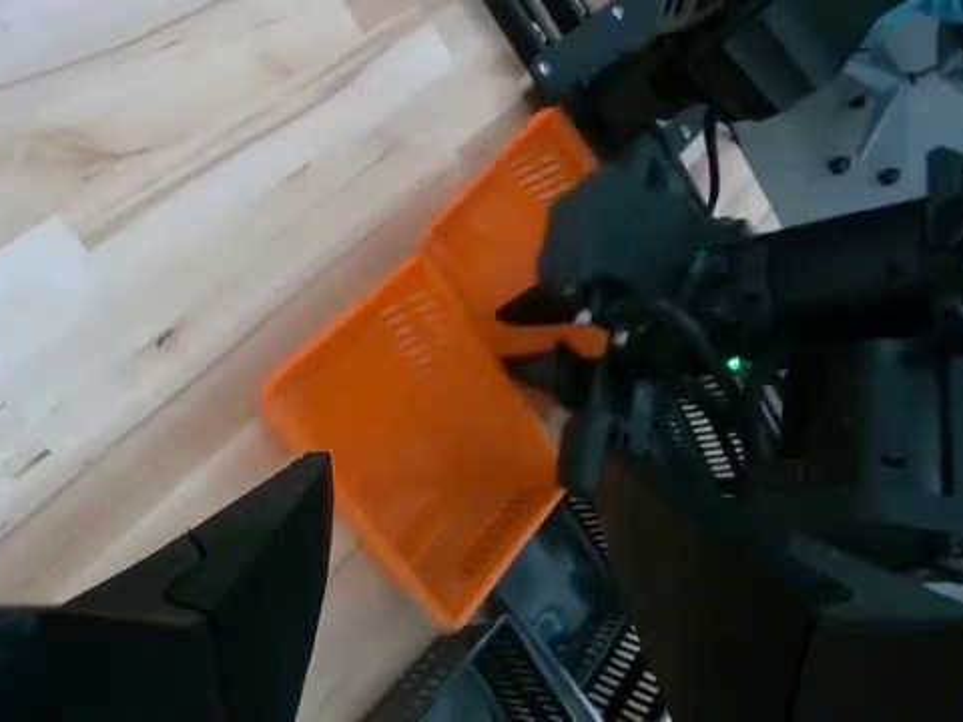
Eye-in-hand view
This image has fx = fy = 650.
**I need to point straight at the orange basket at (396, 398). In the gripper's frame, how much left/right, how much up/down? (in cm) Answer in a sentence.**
In the gripper's own frame, pointing the fingers straight at the orange basket at (396, 398) calls for a shift of 1.6 cm left and 8.6 cm down.

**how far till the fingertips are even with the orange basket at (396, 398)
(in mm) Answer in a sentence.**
Along the tool axis, the orange basket at (396, 398) sits beyond the tool tip by 244 mm.

